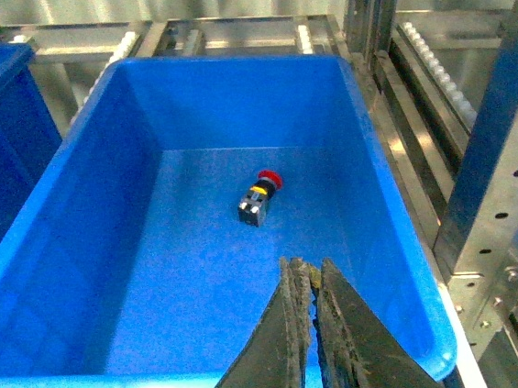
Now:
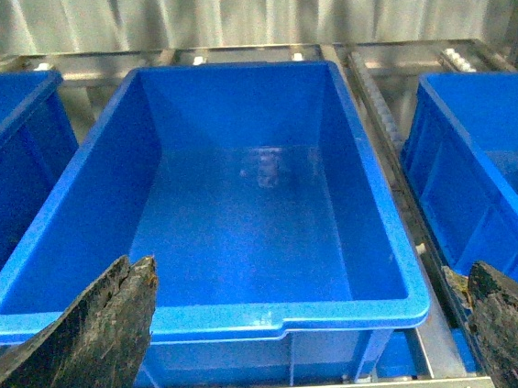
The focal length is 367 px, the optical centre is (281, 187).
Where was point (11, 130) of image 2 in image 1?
out of view
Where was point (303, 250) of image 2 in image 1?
hidden
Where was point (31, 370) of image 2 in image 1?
on the gripper
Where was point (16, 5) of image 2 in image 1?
out of view
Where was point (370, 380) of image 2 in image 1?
out of view
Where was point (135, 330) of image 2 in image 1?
on the gripper
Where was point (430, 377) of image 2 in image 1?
out of view
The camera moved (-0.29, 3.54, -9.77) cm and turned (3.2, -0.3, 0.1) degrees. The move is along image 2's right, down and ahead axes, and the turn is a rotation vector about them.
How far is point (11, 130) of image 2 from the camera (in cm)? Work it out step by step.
Same point in image 1: out of view, so can't triangulate
Estimated depth ≈ 52.1 cm
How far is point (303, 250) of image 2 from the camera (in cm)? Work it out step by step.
Same point in image 1: hidden, so can't triangulate
Estimated depth ≈ 54.3 cm
